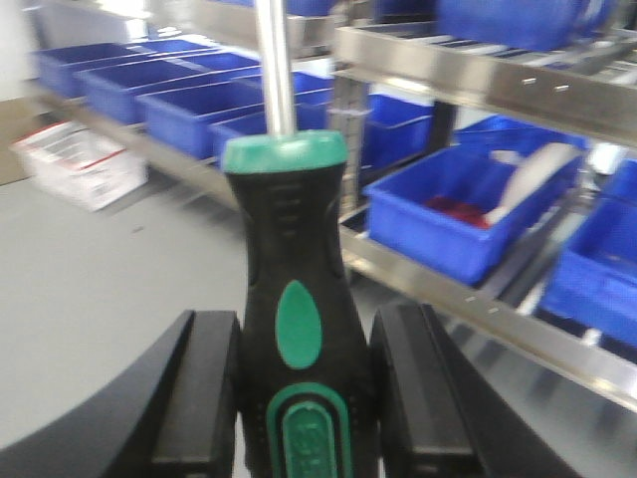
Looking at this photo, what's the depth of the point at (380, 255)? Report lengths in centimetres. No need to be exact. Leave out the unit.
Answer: 132
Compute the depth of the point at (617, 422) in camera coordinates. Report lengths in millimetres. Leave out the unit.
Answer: 1291
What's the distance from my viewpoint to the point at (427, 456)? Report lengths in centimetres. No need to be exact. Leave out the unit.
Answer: 8
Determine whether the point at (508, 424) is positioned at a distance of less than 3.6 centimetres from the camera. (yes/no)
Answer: No.
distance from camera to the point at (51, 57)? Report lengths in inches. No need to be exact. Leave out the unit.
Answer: 96
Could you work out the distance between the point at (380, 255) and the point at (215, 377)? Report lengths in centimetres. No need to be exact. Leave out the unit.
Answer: 125
